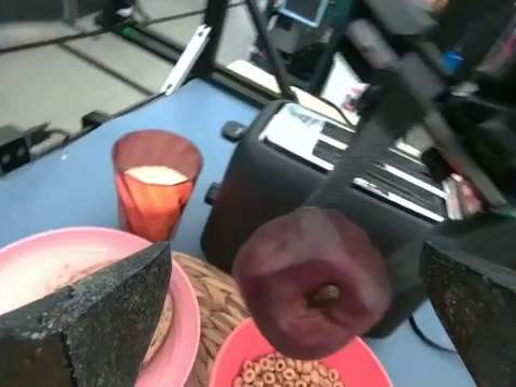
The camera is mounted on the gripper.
toward the fruit at 310,270, the camera-relative depth direction for the pink bowl at 245,345: closer
to line up with the gripper, the pink bowl at 245,345 should go in the frame to the right.
Looking at the image, the fruit at 310,270 is positioned relative to the pink bowl at 245,345 in this vertical direction: up.
